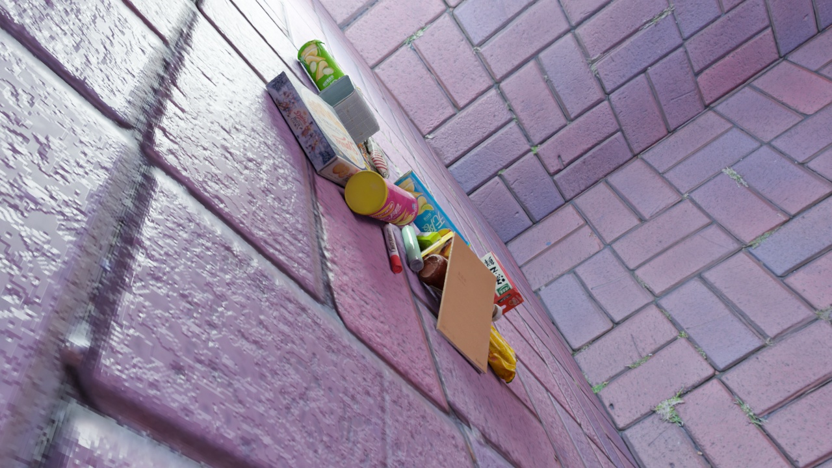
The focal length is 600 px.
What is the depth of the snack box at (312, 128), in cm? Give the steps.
Opposite edges: (281, 72), (348, 178)
True size across the view ≈ 21.1 cm
Size in pixels = sqrt((348 - 281)^2 + (178 - 72)^2) = 125 px
Distance = focal length * true size / size in pixels = 600 * 21.1 / 125 = 101.3 cm
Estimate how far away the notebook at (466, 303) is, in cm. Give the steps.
Opposite edges: (454, 234), (484, 372)
True size across the view ≈ 25.2 cm
Size in pixels = sqrt((484 - 454)^2 + (372 - 234)^2) = 141 px
Distance = focal length * true size / size in pixels = 600 * 25.2 / 141 = 107.2 cm
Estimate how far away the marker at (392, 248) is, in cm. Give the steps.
Opposite edges: (386, 224), (398, 273)
True size across the view ≈ 8.6 cm
Size in pixels = sqrt((398 - 386)^2 + (273 - 224)^2) = 50 px
Distance = focal length * true size / size in pixels = 600 * 8.6 / 50 = 103.2 cm
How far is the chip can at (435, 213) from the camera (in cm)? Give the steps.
Opposite edges: (410, 170), (469, 245)
True size across the view ≈ 20.6 cm
Size in pixels = sqrt((469 - 410)^2 + (245 - 170)^2) = 95 px
Distance = focal length * true size / size in pixels = 600 * 20.6 / 95 = 130.1 cm
